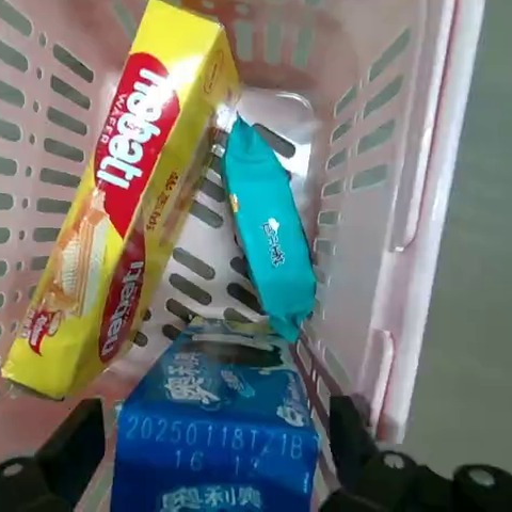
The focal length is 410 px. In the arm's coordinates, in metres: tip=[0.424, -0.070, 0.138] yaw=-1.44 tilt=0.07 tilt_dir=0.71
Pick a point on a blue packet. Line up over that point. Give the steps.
Blue packet: at (218, 434)
Spot straight below the gripper: (219, 402)
Error right in the picture ≈ 0.003 m
Error up in the picture ≈ 0.007 m, after correcting for the viewing angle (in raw pixels, the point is below the landing spot)
Picture right, in the arm's axes = (cos(yaw), sin(yaw)) = (cos(-1.44), sin(-1.44)) = (0.130, -0.991)
Picture up, in the arm's axes = (-sin(yaw), cos(yaw)) = (0.991, 0.130)
Move = error right × picture right + error up × picture up = 0.003 × (0.130, -0.991) + 0.007 × (0.991, 0.130) = (0.007, -0.002) m
Target = tip + move = (0.424, -0.070) + (0.007, -0.002) = (0.431, -0.072) m
Length of the move = √(0.007² + (-0.002)²) = 0.007 m
Lined up before the move (within 0.02 m)? 0.007 < 0.02, so yes
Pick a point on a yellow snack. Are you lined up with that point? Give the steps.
Yellow snack: at (121, 228)
Spot straight below the gripper: (219, 402)
Error right in the picture ≈ -0.050 m
Error up in the picture ≈ 0.066 m
Picture right, in the arm's axes = (cos(yaw), sin(yaw)) = (cos(-1.44), sin(-1.44)) = (0.130, -0.991)
Picture up, in the arm's axes = (-sin(yaw), cos(yaw)) = (0.991, 0.130)
Move = error right × picture right + error up × picture up = -0.050 × (0.130, -0.991) + 0.066 × (0.991, 0.130) = (0.059, 0.058) m
Target = tip + move = (0.424, -0.070) + (0.059, 0.058) = (0.483, -0.012) m
Length of the move = √(0.059² + 0.058²) = 0.083 m
Lined up (within 0.02 m)? 0.083 ≥ 0.02, so no
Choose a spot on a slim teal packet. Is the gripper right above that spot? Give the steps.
Slim teal packet: at (273, 240)
Spot straight below the gripper: (219, 402)
Error right in the picture ≈ 0.024 m
Error up in the picture ≈ 0.059 m
Picture right, in the arm's axes = (cos(yaw), sin(yaw)) = (cos(-1.44), sin(-1.44)) = (0.130, -0.991)
Picture up, in the arm's axes = (-sin(yaw), cos(yaw)) = (0.991, 0.130)
Move = error right × picture right + error up × picture up = 0.024 × (0.130, -0.991) + 0.059 × (0.991, 0.130) = (0.062, -0.016) m
Target = tip + move = (0.424, -0.070) + (0.062, -0.016) = (0.486, -0.086) m
Length of the move = √(0.062² + (-0.016)²) = 0.064 m
Lined up (within 0.02 m)? 0.064 ≥ 0.02, so no
